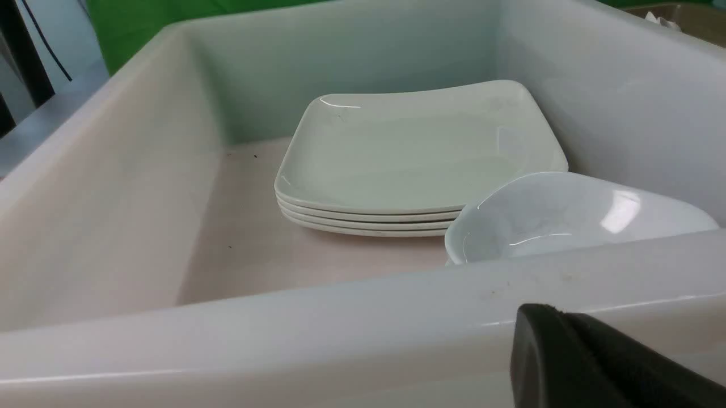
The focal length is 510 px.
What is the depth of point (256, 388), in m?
0.142
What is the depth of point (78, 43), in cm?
100.6
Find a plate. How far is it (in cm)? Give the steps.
Position in the image: (397, 153)
Edge pixels: (282, 162), (555, 139)
Size in the image = √((555 − 282)² + (162 − 139)²) = 274 px
Actual size ≈ 24.2 cm
Distance = focal length × actual size / size in the image = 510 × 24.2 / 274 = 45.0 cm
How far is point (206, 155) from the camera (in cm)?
53.5
